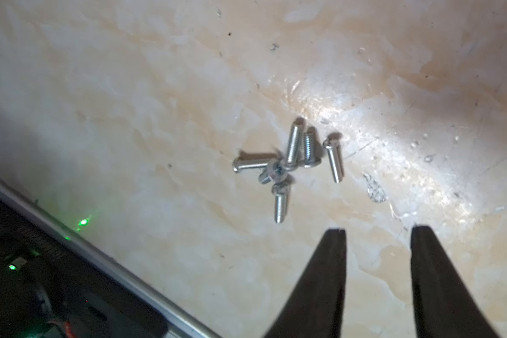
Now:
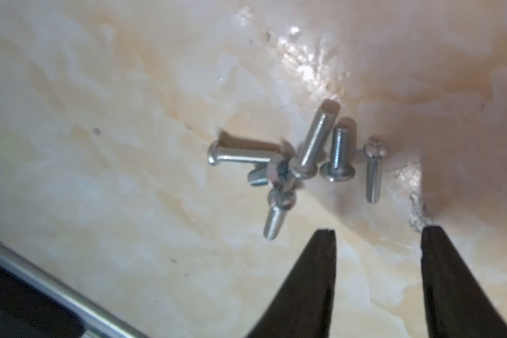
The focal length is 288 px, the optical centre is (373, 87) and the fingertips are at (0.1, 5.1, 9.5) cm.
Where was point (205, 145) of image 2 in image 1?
[231, 162]
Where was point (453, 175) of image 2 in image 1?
[386, 154]
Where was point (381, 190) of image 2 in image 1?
[344, 174]
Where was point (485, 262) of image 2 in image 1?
[429, 218]
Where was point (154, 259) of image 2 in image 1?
[209, 257]
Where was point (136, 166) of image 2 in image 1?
[193, 186]
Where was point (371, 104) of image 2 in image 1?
[322, 114]
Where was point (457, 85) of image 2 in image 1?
[370, 92]
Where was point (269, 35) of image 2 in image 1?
[258, 85]
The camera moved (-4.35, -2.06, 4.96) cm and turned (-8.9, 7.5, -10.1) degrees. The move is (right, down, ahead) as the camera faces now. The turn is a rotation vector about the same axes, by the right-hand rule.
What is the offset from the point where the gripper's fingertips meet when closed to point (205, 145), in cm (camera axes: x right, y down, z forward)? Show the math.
Match in image 1: (231, 162)
Lens distortion: small
Corrected for the turn = (231, 162) rotated by (8.9, -7.5, 10.1) degrees = (177, 89)
Parallax in y = 89 - 145 = -56 px
Pixels from centre = 89 - 87 = 2 px
Depth = (focal length · move down - pixels from centre · move ahead) / parallax = (288 · (-2.06) - 2 · 4.96) / (-56) = (-593.28 - 9.92) / (-56) = -603.2 / (-56) = 10.8 cm
Right of the camera ≈ -6.3 cm
Down from the camera ≈ 2.0 cm
From the fingertips = (right, down, depth) - fingertips = (-6.3, 2.0, 10.8) - (0.1, 5.1, 9.5) = (-6.4, -3.1, 1.3) cm
Would closing now pinch that exact spot? no
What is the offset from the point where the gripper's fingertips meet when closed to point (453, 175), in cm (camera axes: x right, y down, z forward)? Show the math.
Match in image 1: (386, 154)
Lens distortion: small
Corrected for the turn = (386, 154) rotated by (8.9, -7.5, 10.1) degrees = (341, 106)
Parallax in x = 341 - 453 = -112 px
Pixels from centre = 341 - 373 = -32 px
Depth = (focal length · move right - pixels from centre · move ahead) / parallax = (288 · (-4.35) - (-32) · 4.96) / (-112) = (-1252.8 - (-158.72)) / (-112) = -1094.08 / (-112) = 9.8 cm
Right of the camera ≈ 2.7 cm
Down from the camera ≈ 2.8 cm
From the fingertips = (right, down, depth) - fingertips = (2.7, 2.8, 9.8) - (0.1, 5.1, 9.5) = (2.6, -2.3, 0.3) cm
Would closing now pinch that exact spot? no
